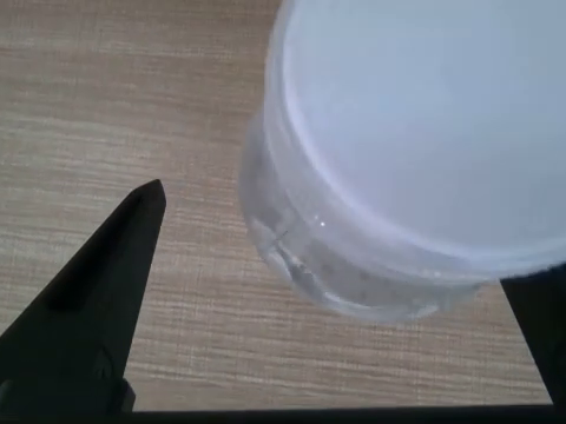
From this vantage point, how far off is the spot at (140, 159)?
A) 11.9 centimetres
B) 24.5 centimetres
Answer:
B
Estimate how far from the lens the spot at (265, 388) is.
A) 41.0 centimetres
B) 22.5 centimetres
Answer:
B
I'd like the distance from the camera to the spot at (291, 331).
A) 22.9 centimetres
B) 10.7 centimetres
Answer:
A
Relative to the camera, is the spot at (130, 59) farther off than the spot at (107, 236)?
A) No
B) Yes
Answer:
B
